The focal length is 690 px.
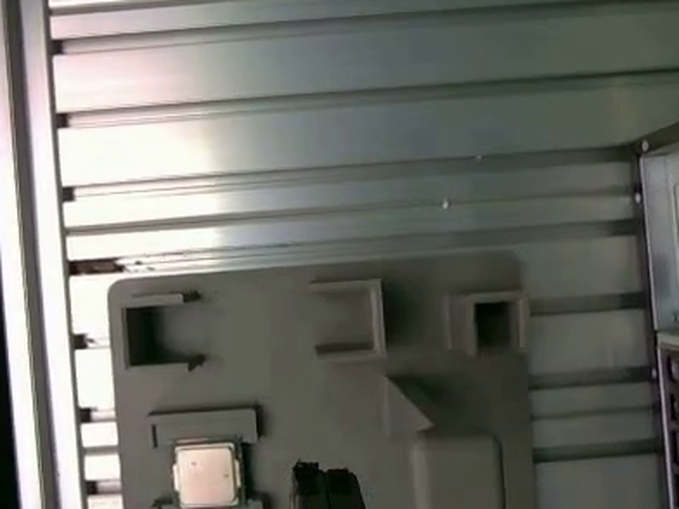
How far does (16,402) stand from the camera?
0.357 metres

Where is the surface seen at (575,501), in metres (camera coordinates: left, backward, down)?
(-0.127, -0.371, 0.133)

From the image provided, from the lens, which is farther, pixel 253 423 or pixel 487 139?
pixel 487 139

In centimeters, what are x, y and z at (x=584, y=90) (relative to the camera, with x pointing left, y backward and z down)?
(-13.0, -37.7, -8.7)

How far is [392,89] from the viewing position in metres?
0.373

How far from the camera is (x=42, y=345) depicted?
363mm

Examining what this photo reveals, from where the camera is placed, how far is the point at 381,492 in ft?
1.181

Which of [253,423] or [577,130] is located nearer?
[253,423]

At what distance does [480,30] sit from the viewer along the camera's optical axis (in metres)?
0.375

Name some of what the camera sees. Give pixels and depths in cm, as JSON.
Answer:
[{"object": "grey fixture plate", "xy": [316, 373], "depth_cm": 35.9}, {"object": "cpu", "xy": [205, 471], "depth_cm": 34.2}]

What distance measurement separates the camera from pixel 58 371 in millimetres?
359

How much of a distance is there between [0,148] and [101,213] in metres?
0.065

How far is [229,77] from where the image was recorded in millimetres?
368

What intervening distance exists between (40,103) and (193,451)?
0.202 m

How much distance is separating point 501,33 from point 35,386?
1.032ft

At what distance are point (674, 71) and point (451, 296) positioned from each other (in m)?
0.171

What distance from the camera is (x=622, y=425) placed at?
0.374m
